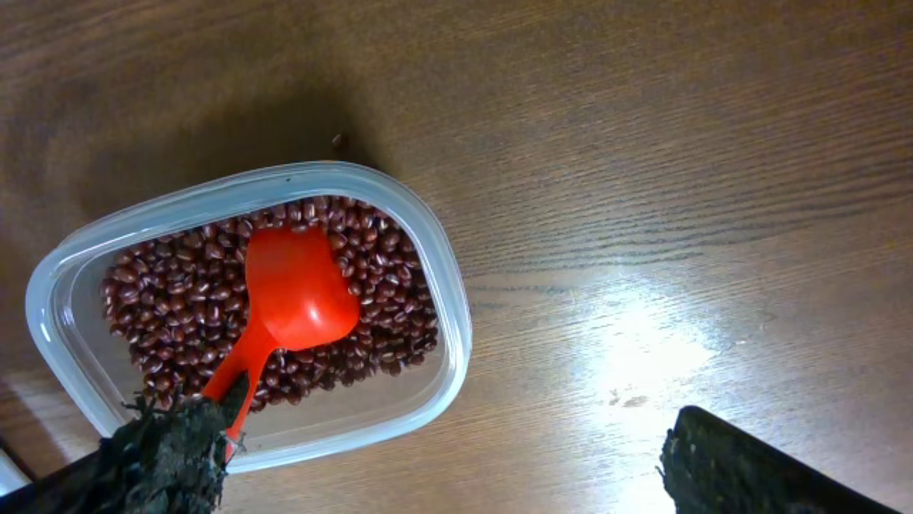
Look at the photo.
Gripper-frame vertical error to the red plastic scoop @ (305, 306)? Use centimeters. The gripper should go 2.3 cm down.
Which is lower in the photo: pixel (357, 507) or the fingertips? Pixel (357, 507) is lower in the photo.
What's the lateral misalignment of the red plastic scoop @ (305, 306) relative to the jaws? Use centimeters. Something like 5.8 cm to the left.
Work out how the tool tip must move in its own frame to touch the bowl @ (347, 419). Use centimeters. The gripper should go 4.7 cm to the left, 8.0 cm down and 8.4 cm forward.
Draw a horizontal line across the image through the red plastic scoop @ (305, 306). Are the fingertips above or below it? The fingertips appear below the red plastic scoop @ (305, 306) in the image.
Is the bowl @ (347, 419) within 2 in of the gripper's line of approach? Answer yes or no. No.
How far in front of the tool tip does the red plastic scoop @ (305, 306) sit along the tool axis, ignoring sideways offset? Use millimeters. That'd be 86 mm.
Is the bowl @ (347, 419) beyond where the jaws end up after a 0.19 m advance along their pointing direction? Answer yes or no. No.
